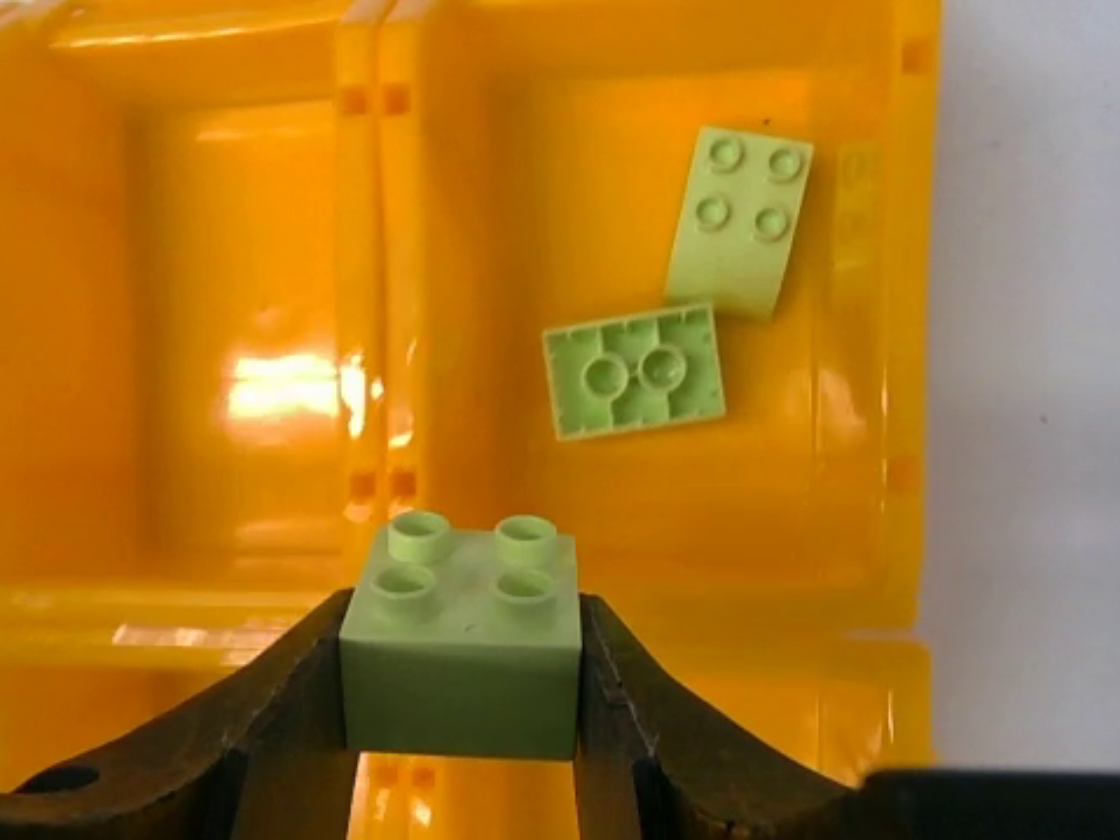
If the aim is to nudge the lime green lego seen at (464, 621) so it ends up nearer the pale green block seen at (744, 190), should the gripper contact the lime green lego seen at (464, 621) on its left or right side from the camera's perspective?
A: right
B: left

B

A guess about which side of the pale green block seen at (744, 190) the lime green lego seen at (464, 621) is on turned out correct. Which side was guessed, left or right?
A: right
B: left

B

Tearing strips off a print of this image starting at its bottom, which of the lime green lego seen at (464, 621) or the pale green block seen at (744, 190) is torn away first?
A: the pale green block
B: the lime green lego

B

